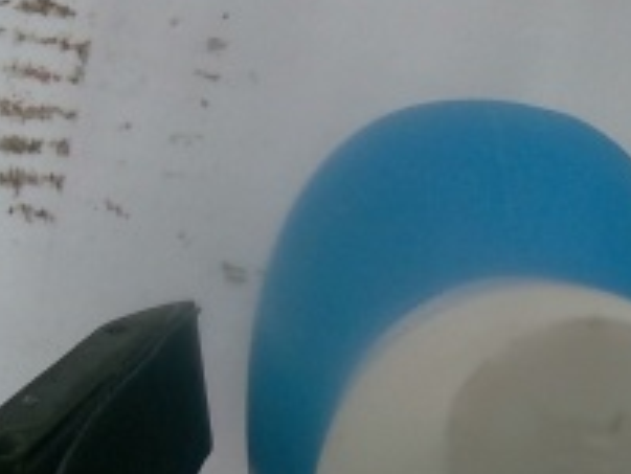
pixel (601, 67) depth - 0.22 m.
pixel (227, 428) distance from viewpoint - 0.24 m.
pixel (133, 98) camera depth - 0.24 m.
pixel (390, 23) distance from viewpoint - 0.23 m.
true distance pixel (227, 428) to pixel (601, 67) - 0.18 m.
